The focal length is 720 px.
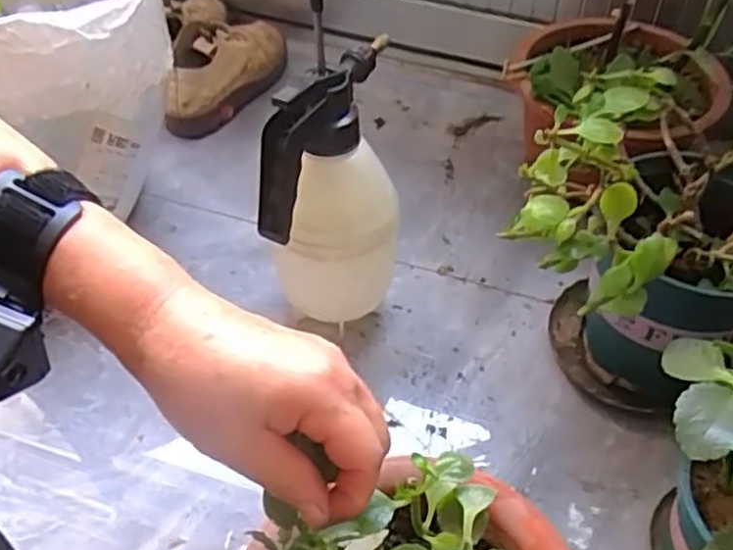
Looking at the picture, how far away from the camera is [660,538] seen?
540 mm

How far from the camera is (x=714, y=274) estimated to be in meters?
0.551

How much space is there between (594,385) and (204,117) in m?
0.564

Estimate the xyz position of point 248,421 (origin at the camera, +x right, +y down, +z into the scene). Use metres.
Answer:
(-0.048, 0.061, 0.295)

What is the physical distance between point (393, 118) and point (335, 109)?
0.414m

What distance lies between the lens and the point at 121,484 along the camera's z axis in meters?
0.593

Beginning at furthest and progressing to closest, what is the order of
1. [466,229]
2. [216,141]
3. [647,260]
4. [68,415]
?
[216,141]
[466,229]
[68,415]
[647,260]

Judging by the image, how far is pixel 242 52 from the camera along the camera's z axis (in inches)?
37.73

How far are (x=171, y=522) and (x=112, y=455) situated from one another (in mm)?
89

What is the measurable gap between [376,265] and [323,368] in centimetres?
33.8

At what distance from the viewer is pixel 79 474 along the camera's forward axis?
0.600m

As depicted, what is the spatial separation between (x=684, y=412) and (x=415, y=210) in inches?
19.23

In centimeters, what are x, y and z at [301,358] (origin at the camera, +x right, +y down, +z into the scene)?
(-2.7, 3.5, 30.0)

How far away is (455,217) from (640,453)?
1.130ft

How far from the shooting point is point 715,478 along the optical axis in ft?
1.582

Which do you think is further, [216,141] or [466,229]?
[216,141]

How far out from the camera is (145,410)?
637 millimetres

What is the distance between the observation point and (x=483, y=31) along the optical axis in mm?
965

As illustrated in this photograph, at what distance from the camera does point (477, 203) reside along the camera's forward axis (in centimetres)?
83.8

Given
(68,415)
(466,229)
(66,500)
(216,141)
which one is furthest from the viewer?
(216,141)

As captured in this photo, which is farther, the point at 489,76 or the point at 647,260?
the point at 489,76

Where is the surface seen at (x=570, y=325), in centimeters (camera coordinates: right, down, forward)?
(20.3, 5.1, 69.9)

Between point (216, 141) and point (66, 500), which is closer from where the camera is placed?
point (66, 500)
